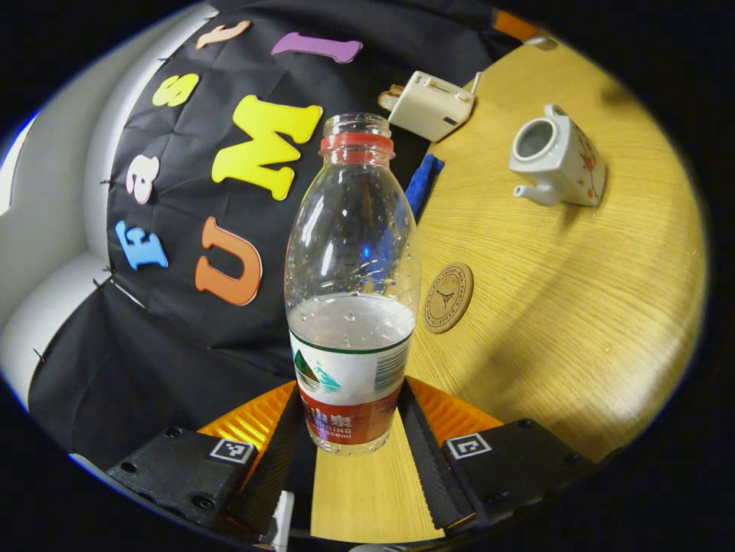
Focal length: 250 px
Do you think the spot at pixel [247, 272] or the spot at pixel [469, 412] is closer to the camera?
the spot at pixel [469, 412]
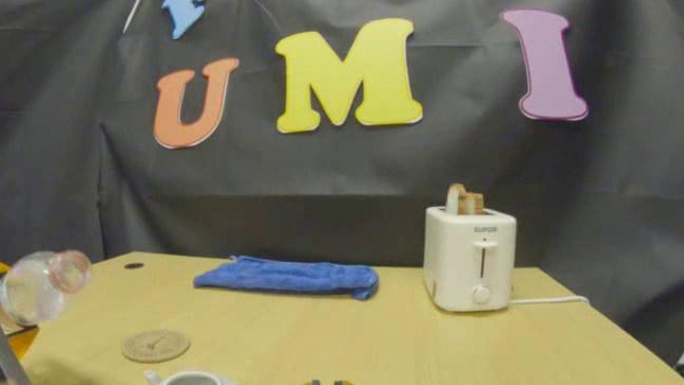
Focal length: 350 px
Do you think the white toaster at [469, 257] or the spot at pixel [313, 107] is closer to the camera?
the white toaster at [469, 257]
